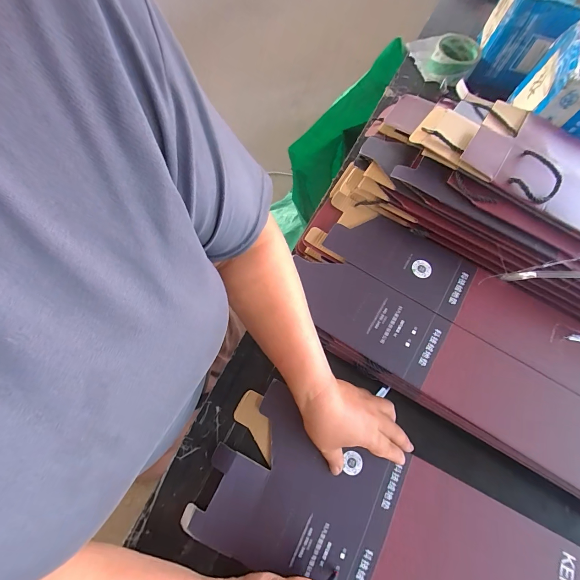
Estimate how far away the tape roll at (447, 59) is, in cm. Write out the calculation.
Opposite edges: (408, 54), (480, 54)
Physical size ≈ 14.6 cm
Apparent size = 480 − 408 = 72 px
Focal length ≈ 310 px
Distance = focal length × physical size / apparent size = 310 × 14.6 / 72 = 62.9 cm
